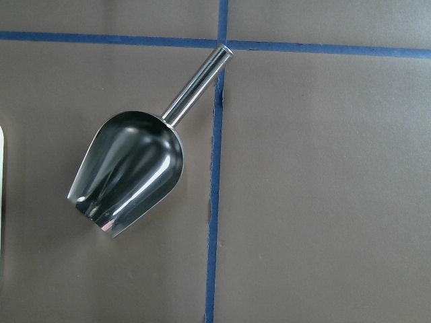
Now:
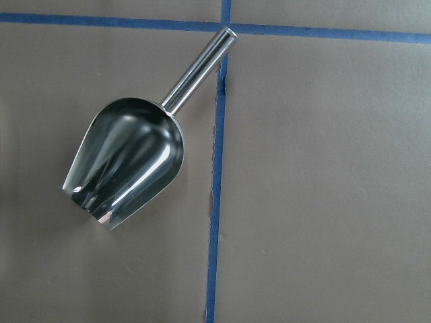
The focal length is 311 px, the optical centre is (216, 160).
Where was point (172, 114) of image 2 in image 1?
[171, 126]
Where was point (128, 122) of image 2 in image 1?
[131, 134]
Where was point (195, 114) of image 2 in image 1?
[194, 126]
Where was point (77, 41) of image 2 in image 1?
[81, 57]
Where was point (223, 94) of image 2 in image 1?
[220, 106]
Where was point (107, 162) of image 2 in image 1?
[110, 172]
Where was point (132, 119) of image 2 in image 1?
[134, 131]
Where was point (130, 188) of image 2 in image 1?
[132, 196]
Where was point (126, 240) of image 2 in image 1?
[128, 247]
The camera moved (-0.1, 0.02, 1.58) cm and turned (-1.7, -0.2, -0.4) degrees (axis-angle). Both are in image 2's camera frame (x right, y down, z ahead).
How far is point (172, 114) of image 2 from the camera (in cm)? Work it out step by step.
Match in image 1: (171, 126)
Lens distortion: small
Without the rotation = (171, 126) rotated by (1.7, 0.2, 0.4) degrees = (172, 116)
Disparity in y = 116 - 114 = 2 px, too small to triangulate
Estimated depth ≈ 29.7 cm
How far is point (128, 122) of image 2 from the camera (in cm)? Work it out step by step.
Match in image 1: (131, 134)
Lens distortion: small
Without the rotation = (131, 134) rotated by (1.7, 0.2, 0.4) degrees = (132, 124)
Disparity in x = 132 - 128 = 4 px, too small to triangulate
Estimated depth ≈ 30.7 cm
